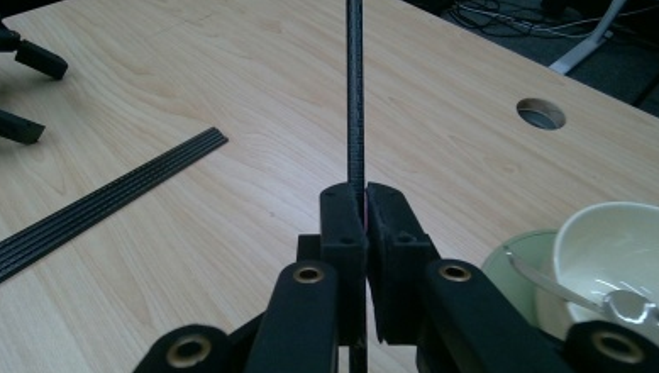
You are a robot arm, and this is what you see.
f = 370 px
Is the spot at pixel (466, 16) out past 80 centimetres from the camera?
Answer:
Yes
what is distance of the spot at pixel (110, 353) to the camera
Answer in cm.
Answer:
Depth: 22.4 centimetres.
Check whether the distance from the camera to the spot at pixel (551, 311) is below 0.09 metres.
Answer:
No
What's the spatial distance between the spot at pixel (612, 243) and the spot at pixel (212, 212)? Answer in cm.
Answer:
I get 28.1 centimetres.
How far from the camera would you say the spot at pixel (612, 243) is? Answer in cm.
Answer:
The spot at pixel (612, 243) sits about 23.8 centimetres away.
